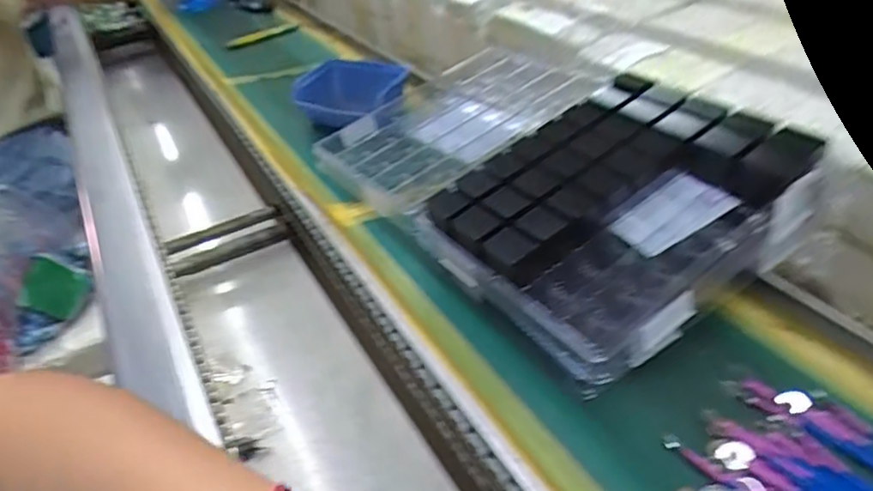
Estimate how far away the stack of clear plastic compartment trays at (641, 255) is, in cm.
38.9
